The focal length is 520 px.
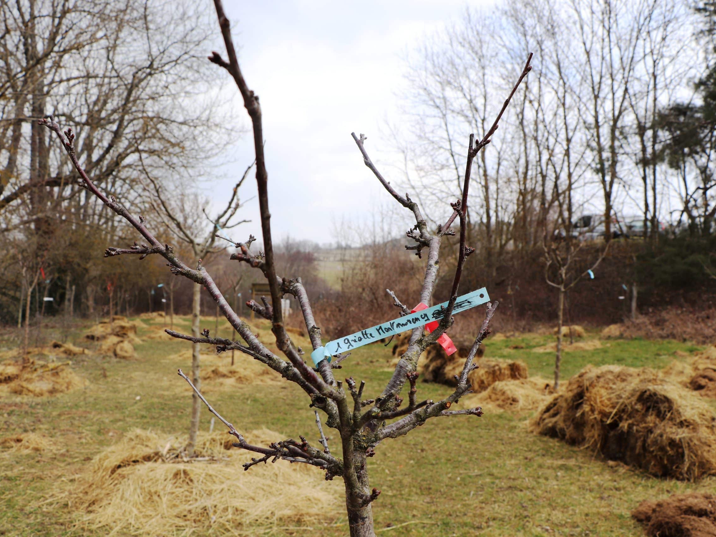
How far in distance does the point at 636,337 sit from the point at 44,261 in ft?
51.7

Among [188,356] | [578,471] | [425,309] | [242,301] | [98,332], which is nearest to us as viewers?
[425,309]

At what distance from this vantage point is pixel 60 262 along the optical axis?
17996 millimetres

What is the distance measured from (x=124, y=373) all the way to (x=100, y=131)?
35.3 feet

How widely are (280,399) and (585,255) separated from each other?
54.7 ft

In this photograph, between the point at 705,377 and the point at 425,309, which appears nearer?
the point at 425,309

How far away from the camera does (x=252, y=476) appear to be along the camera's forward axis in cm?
461

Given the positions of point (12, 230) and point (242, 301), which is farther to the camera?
point (242, 301)

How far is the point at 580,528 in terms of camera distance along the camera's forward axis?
3.72 metres

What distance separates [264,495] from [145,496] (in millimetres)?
932

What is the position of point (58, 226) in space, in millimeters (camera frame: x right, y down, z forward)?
(-8573, -1190, 15127)

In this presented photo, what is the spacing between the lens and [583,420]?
5676 mm

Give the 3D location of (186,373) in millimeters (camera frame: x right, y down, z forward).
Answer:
(-3365, 2058, 10299)

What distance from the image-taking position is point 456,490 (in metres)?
4.61

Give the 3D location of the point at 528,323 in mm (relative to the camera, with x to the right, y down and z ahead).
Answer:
(6215, 2002, 18796)

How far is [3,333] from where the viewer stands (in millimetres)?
14930

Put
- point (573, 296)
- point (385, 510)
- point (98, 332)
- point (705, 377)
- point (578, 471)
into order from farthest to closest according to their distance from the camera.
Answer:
point (573, 296) > point (98, 332) > point (705, 377) > point (578, 471) > point (385, 510)

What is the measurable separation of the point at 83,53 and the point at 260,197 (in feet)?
54.3

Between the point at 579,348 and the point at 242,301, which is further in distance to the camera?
the point at 242,301

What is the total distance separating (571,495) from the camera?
436 centimetres

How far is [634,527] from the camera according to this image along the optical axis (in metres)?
3.69

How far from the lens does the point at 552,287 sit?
20.8m

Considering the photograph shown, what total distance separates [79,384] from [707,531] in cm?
887
